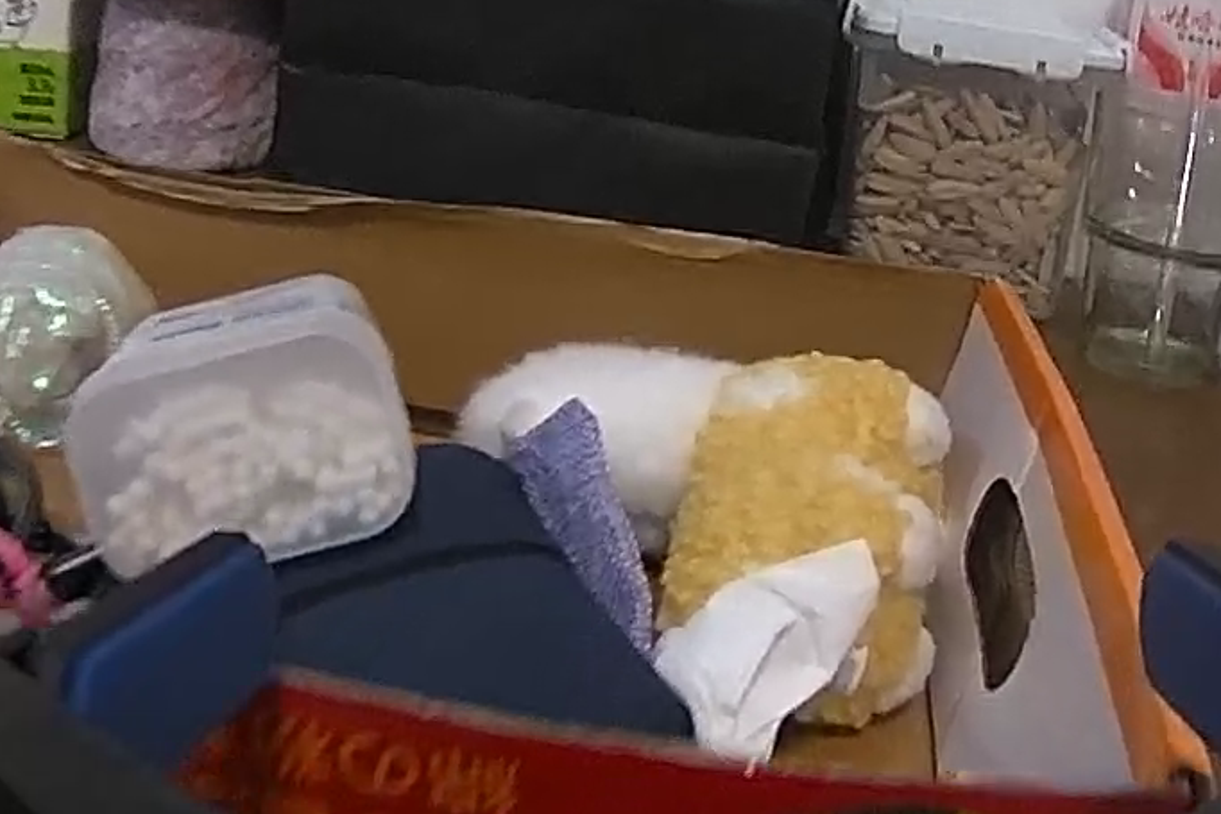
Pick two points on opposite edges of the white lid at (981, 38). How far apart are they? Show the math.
True size ≈ 11.7 cm
Edge pixels: (851, 12), (1123, 67)
Apparent size = √((1123 − 851)² + (67 − 12)²) = 278 px
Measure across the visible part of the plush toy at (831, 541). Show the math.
True size ≈ 5.6 cm
Edge pixels: (672, 525), (939, 552)
Apparent size = √((939 − 672)² + (552 − 525)²) = 268 px
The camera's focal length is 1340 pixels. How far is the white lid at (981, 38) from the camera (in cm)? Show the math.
Distance = focal length × true size / apparent size = 1340 × 11.7 / 278 = 56.4 cm
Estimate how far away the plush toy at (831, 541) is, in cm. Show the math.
Distance = focal length × true size / apparent size = 1340 × 5.6 / 268 = 28.0 cm
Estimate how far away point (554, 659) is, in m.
0.22
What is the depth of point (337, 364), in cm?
25.0
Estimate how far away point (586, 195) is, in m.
0.59
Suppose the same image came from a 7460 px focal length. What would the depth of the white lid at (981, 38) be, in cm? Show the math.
Distance = focal length × true size / apparent size = 7460 × 11.7 / 278 = 314.0 cm
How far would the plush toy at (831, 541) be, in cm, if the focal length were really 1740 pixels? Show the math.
Distance = focal length × true size / apparent size = 1740 × 5.6 / 268 = 36.4 cm
